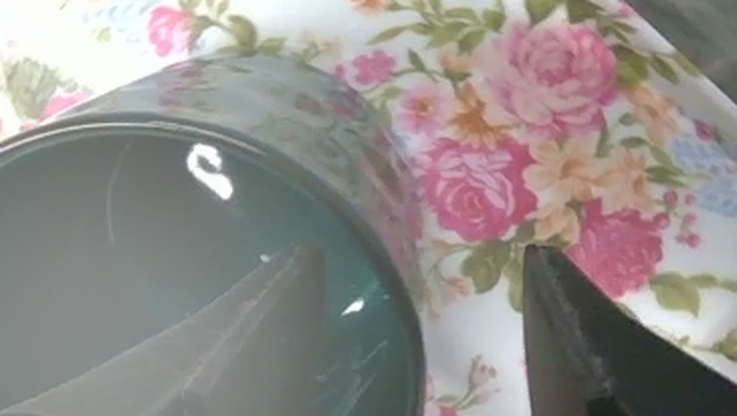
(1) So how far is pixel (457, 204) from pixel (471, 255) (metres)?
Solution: 0.014
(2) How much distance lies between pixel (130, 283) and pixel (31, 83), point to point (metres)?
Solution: 0.058
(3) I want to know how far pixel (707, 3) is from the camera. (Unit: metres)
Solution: 0.205
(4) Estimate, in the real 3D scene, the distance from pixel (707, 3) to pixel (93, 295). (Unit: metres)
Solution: 0.159
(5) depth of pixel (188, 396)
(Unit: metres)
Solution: 0.085
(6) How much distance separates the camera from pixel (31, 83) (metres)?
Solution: 0.225
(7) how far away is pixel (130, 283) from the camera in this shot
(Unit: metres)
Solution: 0.210
